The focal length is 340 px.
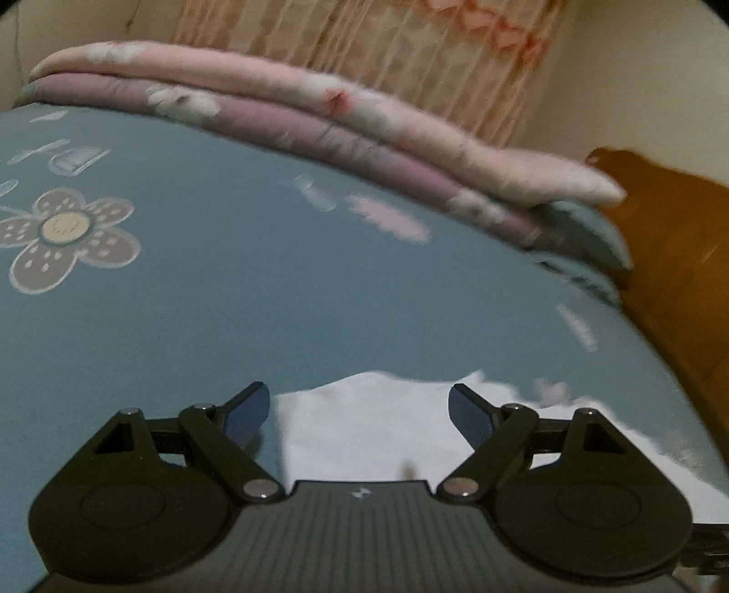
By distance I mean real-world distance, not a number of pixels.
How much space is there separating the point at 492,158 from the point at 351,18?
1625 millimetres

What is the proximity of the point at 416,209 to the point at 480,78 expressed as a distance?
1835mm

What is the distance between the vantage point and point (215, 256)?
27.3cm

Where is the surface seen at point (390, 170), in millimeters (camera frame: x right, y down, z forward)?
(69, -312, 729)

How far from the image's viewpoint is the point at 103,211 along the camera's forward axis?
0.253 m

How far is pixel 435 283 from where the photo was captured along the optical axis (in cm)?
40.2

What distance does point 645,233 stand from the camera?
883 mm

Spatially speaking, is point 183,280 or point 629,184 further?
point 629,184

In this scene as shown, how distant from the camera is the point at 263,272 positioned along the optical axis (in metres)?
0.282

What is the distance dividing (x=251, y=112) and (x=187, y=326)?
63.9cm

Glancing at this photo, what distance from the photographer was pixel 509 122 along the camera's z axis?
6.233 feet

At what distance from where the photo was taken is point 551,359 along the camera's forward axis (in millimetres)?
371

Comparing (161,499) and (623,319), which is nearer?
(161,499)

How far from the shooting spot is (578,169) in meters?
0.760

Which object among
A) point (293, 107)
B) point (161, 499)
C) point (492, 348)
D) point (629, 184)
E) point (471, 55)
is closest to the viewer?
point (161, 499)

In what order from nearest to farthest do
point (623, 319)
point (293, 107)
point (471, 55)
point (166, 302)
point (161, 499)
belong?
point (161, 499)
point (166, 302)
point (293, 107)
point (623, 319)
point (471, 55)

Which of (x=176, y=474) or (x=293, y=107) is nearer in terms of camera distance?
(x=176, y=474)

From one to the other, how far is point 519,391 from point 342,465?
202 millimetres

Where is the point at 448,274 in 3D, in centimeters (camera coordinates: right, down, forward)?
(11.9, -4.4, 44.4)

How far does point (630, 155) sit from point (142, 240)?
1.731 metres

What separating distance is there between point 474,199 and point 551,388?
60.0 centimetres

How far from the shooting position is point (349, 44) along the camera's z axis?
1616 mm

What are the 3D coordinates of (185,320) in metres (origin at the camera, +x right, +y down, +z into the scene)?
(-0.115, 0.008, 0.204)
